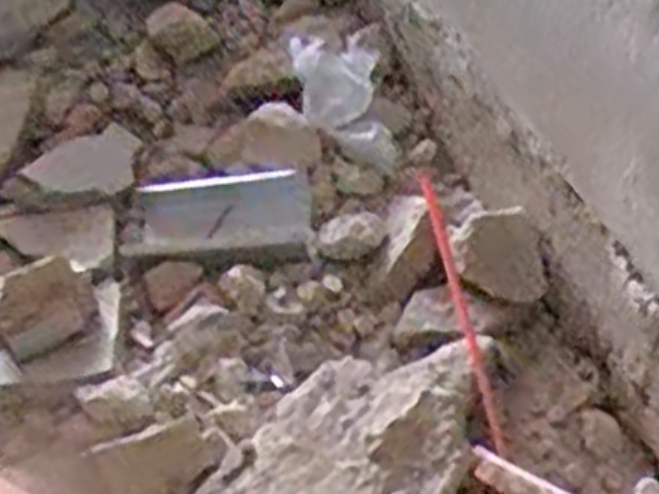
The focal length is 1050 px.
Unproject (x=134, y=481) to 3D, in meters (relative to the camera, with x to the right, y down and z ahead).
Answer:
(-0.128, 0.154, 0.703)

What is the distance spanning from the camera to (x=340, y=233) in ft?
2.66

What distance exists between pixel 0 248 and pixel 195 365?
0.24 meters

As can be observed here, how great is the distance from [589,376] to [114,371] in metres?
0.33

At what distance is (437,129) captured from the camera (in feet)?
2.89

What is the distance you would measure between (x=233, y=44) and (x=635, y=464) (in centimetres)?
52.3

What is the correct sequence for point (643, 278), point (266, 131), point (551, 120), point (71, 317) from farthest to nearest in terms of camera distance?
point (266, 131)
point (71, 317)
point (551, 120)
point (643, 278)

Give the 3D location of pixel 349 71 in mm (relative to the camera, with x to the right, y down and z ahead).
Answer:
(17, -149, 890)

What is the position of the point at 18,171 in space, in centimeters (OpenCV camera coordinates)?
(-24.8, -6.0, 86.0)

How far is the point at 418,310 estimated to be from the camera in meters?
0.78

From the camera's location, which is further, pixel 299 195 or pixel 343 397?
pixel 299 195

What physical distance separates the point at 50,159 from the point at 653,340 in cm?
52.0

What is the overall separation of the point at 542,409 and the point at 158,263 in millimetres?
320

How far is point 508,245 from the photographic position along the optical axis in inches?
30.07

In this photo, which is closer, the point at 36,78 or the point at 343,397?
the point at 343,397

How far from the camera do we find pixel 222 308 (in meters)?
0.79

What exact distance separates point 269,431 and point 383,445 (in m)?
0.08

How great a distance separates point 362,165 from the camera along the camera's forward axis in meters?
0.88

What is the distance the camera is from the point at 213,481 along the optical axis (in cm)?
68.6

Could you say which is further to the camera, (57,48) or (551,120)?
(57,48)

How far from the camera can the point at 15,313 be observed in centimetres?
77.5

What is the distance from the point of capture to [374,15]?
2.924ft

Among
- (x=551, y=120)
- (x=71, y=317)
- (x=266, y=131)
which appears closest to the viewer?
(x=551, y=120)
